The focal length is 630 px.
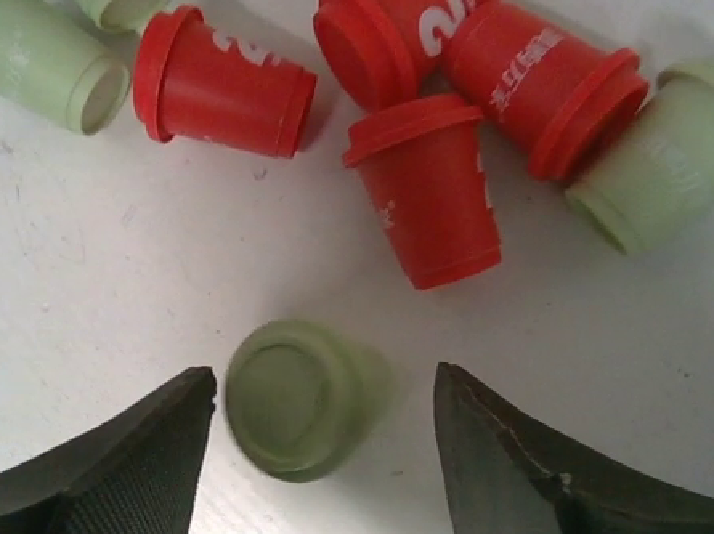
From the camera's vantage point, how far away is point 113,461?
3.34 inches

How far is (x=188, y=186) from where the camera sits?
185 millimetres

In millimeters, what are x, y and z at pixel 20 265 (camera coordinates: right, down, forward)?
(-103, -1, 187)

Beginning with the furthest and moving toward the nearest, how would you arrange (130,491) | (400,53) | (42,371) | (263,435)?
(42,371) → (400,53) → (263,435) → (130,491)

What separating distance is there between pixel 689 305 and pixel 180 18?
14.9cm

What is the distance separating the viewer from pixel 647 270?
171mm

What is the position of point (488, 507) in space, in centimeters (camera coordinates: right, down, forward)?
(2.1, 3.9, 10.0)

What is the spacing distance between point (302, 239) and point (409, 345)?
1.67 inches

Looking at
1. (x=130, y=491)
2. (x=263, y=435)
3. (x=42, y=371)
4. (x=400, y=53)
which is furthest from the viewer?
(x=42, y=371)

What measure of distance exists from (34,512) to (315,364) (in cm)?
7.4

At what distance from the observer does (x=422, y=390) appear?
17.2 cm

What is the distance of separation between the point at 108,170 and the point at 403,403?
111 mm

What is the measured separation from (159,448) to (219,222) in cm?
9.3

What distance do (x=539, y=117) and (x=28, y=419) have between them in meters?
0.165

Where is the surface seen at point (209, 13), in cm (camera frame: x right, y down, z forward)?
(-4.4, -7.6, 19.1)

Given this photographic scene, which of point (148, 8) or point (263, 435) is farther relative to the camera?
point (148, 8)

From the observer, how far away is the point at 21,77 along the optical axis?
0.166 meters

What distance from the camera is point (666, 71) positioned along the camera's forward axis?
15.5 centimetres

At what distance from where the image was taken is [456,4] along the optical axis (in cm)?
15.9

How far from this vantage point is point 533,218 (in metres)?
0.175

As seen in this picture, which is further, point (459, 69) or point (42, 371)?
point (42, 371)

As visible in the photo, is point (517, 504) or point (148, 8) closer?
point (517, 504)

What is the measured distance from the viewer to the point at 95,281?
18.4 cm
